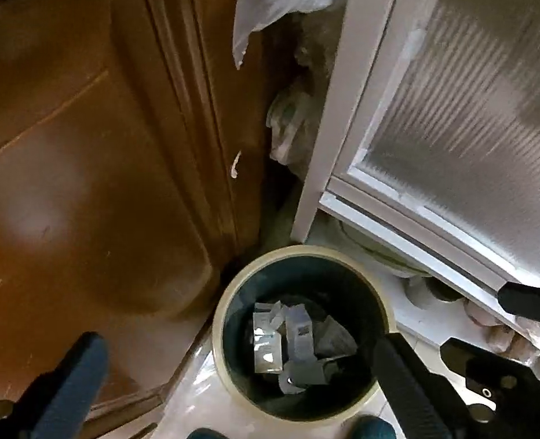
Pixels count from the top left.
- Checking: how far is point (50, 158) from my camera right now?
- Estimated at 3.8 in.
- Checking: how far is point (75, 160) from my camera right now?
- Estimated at 4.3 in.
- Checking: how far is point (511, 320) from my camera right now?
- Estimated at 11.0 in.
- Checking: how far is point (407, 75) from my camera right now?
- Estimated at 6.8 in.
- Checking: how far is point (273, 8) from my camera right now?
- Estimated at 4.7 in.
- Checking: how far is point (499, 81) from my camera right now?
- Estimated at 5.5 in.
